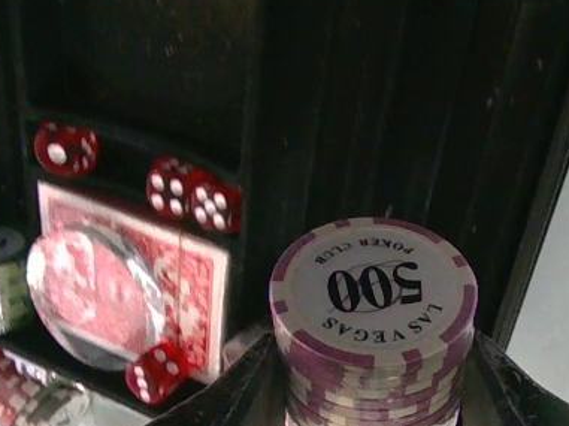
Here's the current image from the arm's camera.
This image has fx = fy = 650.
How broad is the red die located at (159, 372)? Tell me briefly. Probably around 0.026 meters.
